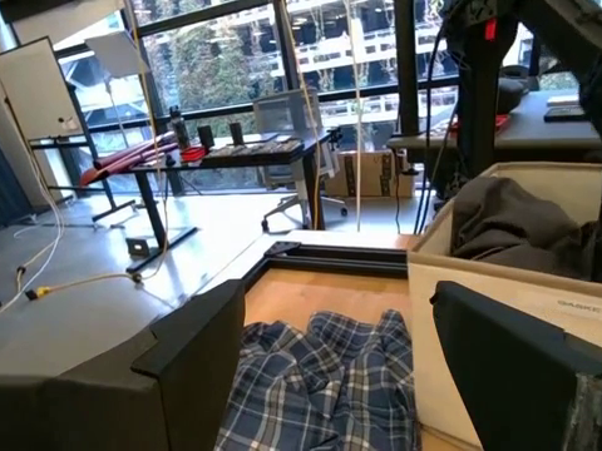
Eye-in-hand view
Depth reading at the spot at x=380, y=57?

Around 3.33 m

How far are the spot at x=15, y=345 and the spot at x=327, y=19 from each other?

Around 3.24 m

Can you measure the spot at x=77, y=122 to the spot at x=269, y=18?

Around 2.28 m

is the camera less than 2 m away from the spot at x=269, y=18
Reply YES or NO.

NO

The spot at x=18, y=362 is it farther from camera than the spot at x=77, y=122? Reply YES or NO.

NO

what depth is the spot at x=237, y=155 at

Around 2.31 m

